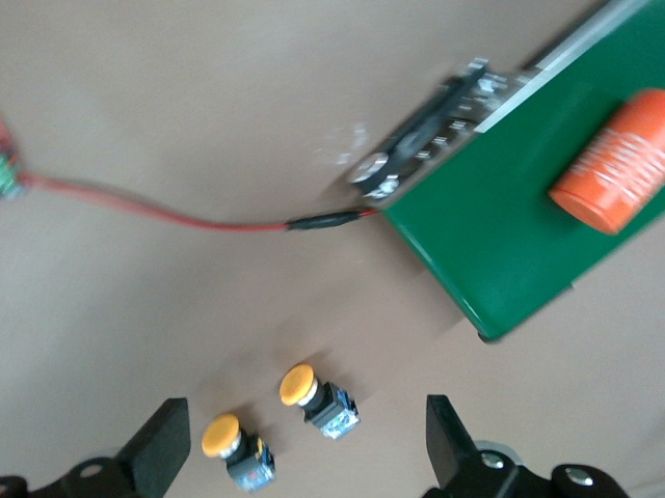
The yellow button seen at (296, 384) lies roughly 21 cm from the fingertips.
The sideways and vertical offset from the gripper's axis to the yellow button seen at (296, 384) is 3 cm to the left and 7 cm down.
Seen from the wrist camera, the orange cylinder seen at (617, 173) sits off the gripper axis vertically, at 10 cm up.
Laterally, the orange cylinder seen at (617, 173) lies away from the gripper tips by 19 cm to the right.
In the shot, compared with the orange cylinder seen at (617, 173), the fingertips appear lower.
